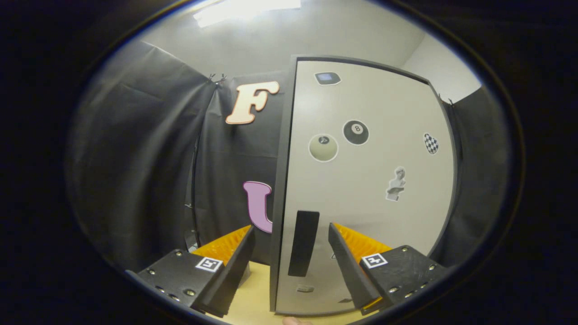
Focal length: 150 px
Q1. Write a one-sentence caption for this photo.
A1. A two-fingered gripper faces a pale, dark-framed panel decorated with stickers, with black sheeting hung around it.

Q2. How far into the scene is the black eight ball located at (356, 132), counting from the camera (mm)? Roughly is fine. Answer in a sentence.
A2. Looking through the camera, the black eight ball located at (356, 132) is about 213 mm away.

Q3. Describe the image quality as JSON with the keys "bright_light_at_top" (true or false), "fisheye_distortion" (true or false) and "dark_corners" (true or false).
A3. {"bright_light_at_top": true, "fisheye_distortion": true, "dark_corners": true}

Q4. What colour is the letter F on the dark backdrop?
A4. The letter F is a pale cream or peach colour with an orange edge.

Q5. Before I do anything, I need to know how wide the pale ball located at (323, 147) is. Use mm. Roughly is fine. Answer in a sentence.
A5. To fit around the pale ball located at (323, 147), the fingers should spread 43 mm.

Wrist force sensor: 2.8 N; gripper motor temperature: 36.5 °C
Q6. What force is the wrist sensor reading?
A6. 2.8 N

